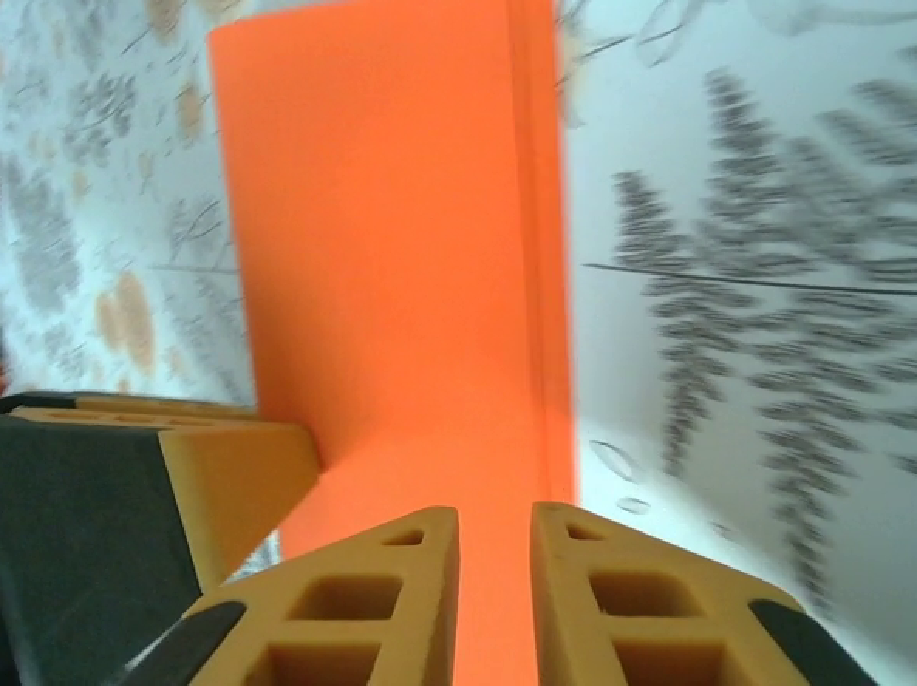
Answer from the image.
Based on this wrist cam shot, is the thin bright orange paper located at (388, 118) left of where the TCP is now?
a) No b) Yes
b
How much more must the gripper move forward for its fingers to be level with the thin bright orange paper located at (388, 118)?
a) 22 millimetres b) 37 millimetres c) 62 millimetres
c
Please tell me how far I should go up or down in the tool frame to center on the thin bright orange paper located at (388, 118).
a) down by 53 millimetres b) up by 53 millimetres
b
